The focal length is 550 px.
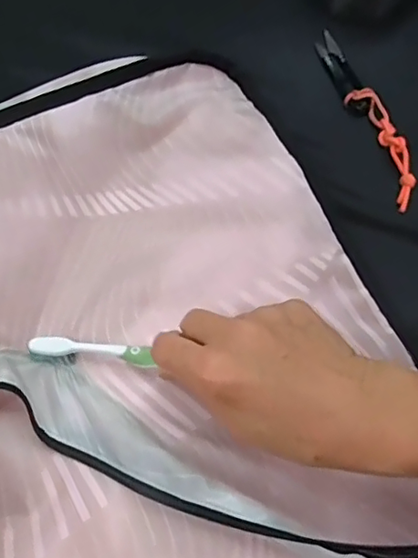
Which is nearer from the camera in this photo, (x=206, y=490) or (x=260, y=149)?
(x=206, y=490)

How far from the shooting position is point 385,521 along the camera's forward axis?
33.2cm

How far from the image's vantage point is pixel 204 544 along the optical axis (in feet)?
1.045

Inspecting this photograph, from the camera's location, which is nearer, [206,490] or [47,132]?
[206,490]

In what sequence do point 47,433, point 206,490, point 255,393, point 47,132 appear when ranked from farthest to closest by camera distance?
point 47,132, point 47,433, point 206,490, point 255,393

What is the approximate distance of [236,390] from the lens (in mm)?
272

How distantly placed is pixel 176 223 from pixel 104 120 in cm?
9.3

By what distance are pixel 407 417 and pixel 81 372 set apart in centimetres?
20.2

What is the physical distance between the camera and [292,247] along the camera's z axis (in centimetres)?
38.1

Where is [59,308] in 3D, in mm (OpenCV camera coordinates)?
(-104, 20, 380)

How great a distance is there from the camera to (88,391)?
0.356 m

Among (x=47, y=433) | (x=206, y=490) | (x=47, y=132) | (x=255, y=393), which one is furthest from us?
(x=47, y=132)

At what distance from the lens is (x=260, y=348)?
0.918ft

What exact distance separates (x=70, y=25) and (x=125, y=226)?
0.281m

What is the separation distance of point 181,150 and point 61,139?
0.284 feet

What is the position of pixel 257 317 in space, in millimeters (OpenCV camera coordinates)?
(26, 20, 294)

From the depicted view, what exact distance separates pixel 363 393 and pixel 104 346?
16.3 cm

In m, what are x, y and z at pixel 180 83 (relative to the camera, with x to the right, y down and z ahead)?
(-0.022, -0.149, 0.416)

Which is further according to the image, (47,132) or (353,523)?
(47,132)

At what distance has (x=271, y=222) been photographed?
1.262ft

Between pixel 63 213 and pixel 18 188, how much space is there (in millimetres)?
35

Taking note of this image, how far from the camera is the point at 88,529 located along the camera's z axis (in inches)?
12.84

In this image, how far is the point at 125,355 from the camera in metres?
0.349
